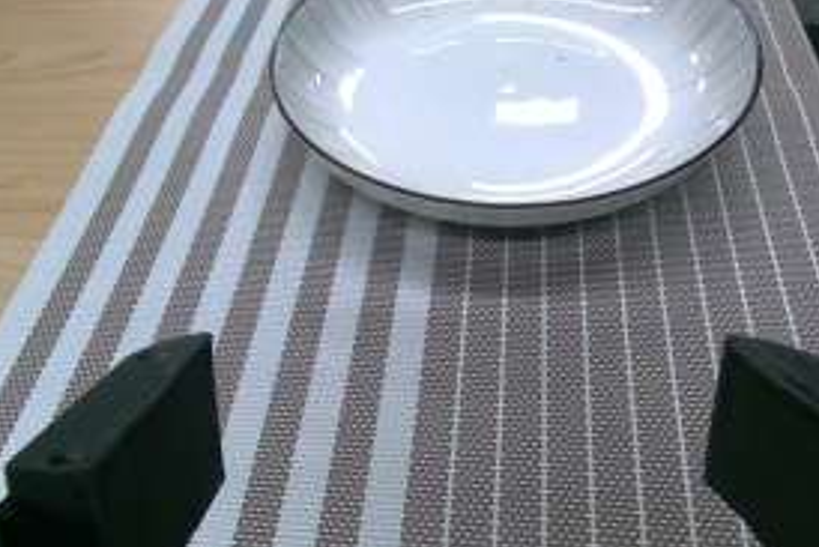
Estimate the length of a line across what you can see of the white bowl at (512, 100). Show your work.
True span ≈ 16.5 cm
Edge pixels: (276, 100), (751, 100)
Span in the image = 751 - 276 = 475 px
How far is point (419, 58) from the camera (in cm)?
28.8
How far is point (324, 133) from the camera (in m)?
0.247
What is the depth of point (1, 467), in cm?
19.4
